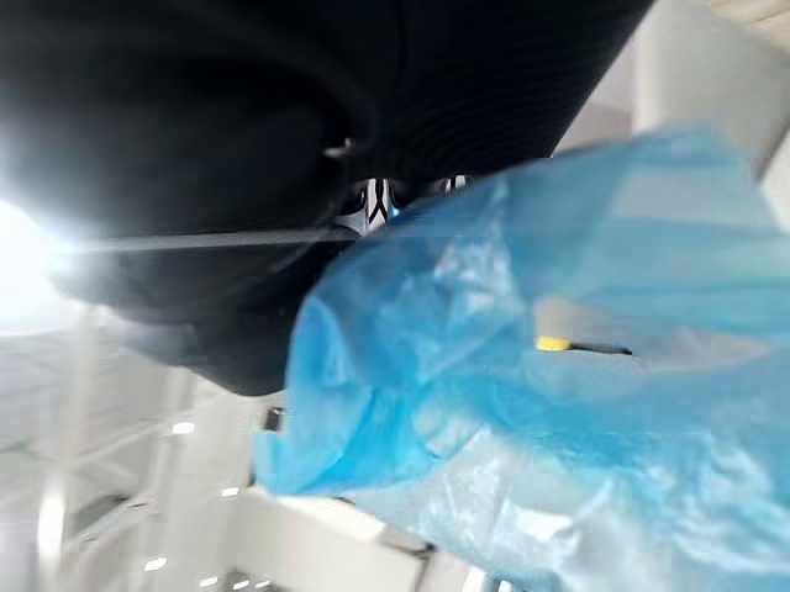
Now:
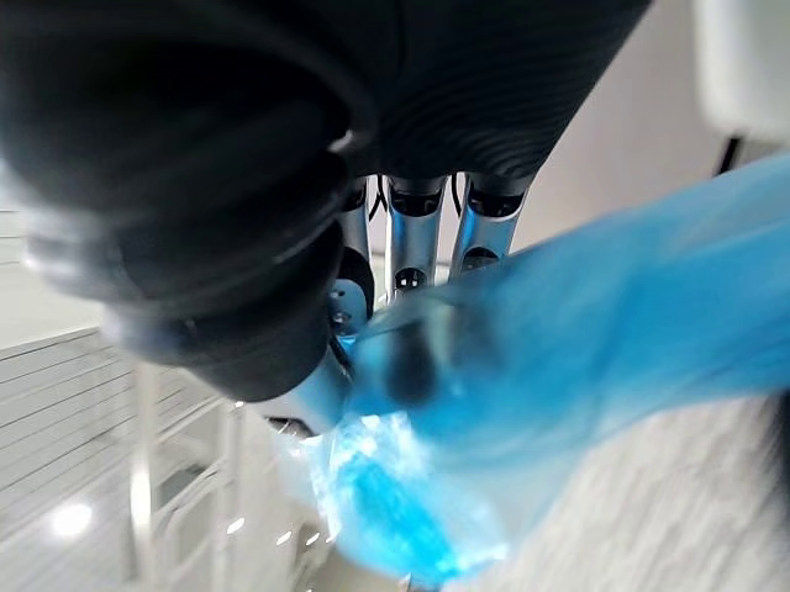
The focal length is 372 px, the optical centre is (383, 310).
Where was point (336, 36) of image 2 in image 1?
on the gripper
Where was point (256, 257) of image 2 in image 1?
on the gripper
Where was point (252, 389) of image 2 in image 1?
on the gripper
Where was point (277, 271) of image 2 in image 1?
on the gripper
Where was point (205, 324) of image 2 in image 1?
on the gripper
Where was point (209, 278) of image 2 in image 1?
on the gripper
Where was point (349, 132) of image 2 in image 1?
on the gripper
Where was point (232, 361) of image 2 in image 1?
on the gripper
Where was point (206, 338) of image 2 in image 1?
on the gripper
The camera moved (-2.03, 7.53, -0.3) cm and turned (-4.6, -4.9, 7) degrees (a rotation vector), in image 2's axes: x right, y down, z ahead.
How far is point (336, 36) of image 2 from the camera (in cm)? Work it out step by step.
In image 1: it moves with the camera, so can't triangulate
Depth by eye ~ 4.6 cm
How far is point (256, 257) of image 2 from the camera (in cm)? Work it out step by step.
In image 1: it moves with the camera, so can't triangulate
Depth by eye ~ 6.1 cm
